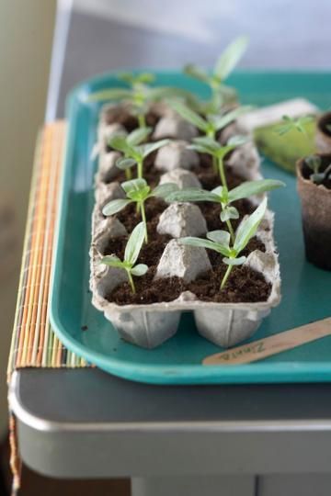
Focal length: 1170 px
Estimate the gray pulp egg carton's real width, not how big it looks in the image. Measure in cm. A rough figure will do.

Roughly 11cm

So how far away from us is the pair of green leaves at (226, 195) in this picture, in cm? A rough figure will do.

Roughly 71cm

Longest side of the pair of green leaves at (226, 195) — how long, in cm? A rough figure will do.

Roughly 7cm

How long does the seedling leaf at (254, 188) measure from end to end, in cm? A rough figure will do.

Roughly 3cm

